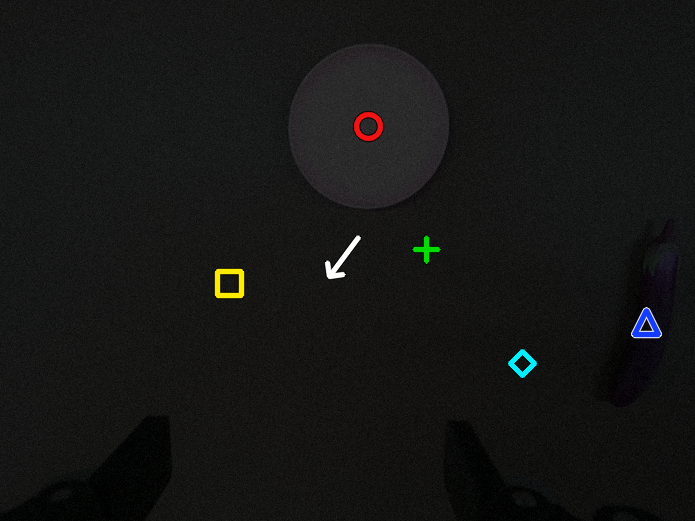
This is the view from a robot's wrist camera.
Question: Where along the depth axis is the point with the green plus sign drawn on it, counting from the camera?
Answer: Looks like 62 centimeters.

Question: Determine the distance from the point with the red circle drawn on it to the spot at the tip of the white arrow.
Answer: Estimated: 20 centimeters.

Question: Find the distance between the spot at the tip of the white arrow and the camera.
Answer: Maybe 63 centimeters.

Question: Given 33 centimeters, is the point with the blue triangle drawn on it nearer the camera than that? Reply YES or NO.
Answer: NO.

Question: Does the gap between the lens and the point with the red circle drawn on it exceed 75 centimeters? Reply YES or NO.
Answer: NO.

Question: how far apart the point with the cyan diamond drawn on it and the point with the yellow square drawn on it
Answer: Looks like 42 centimeters.

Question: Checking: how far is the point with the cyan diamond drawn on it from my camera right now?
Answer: Maybe 64 centimeters.

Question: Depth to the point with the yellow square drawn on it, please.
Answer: 64 centimeters, roughly.

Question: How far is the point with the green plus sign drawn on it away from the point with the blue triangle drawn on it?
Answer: 29 centimeters or so.

